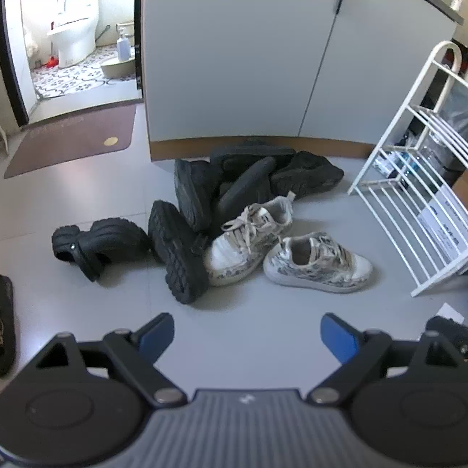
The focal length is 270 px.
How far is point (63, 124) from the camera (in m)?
0.887
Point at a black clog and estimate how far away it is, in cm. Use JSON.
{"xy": [100, 239], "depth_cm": 51.8}
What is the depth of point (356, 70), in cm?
62.8
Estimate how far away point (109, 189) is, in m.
0.721
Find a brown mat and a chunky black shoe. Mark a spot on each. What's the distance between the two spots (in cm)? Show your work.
Brown mat: at (73, 139), depth ≈ 83.8 cm
Chunky black shoe: at (179, 252), depth ≈ 53.5 cm
Difference across the image ≈ 73.4 cm
Depth difference = 83.8 - 53.5 = 30.3 cm
Distance = √(difference across the image² + depth difference²) = √(73.4² + 30.3²) = 79.4 cm
